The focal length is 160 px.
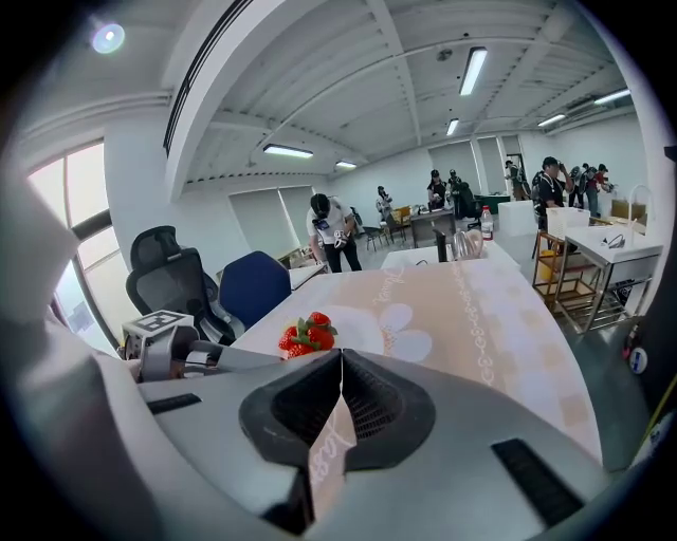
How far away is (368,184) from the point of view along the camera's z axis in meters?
4.71

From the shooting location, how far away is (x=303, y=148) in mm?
2999

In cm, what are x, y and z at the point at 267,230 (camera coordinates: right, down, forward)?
(-194.3, -102.3, 386.6)

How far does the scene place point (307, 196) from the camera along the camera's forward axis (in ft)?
15.97

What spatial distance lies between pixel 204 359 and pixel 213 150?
3.28m

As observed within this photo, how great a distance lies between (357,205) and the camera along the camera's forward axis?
495.2 cm

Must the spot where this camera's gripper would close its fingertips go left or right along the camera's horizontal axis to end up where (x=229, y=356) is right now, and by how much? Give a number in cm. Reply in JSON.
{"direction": "left", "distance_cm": 9.8}

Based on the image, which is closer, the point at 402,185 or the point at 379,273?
the point at 379,273

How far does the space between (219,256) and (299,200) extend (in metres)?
2.90

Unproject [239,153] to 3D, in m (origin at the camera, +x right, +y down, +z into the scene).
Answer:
(-1.890, -2.157, 2.262)

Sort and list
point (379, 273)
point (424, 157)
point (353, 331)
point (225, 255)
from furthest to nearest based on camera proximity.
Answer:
point (424, 157) → point (225, 255) → point (379, 273) → point (353, 331)

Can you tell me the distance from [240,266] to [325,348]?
939 millimetres

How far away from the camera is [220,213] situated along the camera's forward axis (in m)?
2.87

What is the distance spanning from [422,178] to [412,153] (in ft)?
2.86

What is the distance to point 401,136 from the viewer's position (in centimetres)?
346.6

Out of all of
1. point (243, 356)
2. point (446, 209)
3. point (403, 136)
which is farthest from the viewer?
point (403, 136)

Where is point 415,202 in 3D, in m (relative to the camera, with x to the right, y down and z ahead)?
(2.245, -2.079, 4.419)

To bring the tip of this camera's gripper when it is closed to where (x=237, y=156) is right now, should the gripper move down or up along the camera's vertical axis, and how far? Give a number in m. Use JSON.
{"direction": "up", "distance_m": 2.207}

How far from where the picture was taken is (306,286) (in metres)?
0.55

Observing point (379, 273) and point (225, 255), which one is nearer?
point (379, 273)

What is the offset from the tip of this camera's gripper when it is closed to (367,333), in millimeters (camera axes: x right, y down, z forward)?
(52, 58, 160)

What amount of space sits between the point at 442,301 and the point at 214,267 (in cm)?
378.3

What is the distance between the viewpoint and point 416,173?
13.858ft

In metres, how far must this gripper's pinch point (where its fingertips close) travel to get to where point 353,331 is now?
0.19

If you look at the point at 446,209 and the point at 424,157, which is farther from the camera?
the point at 424,157

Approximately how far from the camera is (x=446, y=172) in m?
3.87

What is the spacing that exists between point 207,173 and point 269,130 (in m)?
1.72
